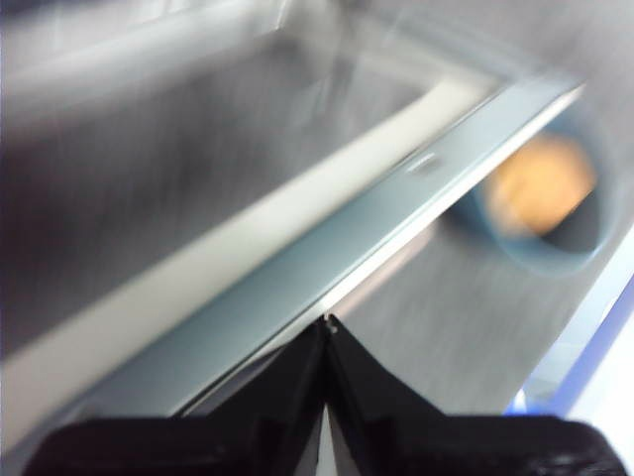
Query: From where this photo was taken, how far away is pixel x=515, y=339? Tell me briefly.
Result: Seen from the camera, pixel x=515, y=339 lies at a depth of 33.2 cm.
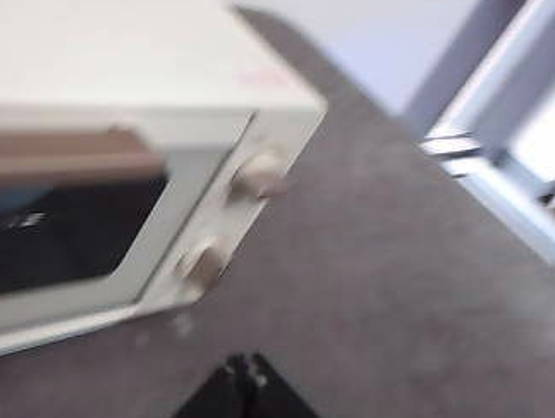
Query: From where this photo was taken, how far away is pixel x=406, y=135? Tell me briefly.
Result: Seen from the camera, pixel x=406, y=135 lies at a depth of 112.9 cm.
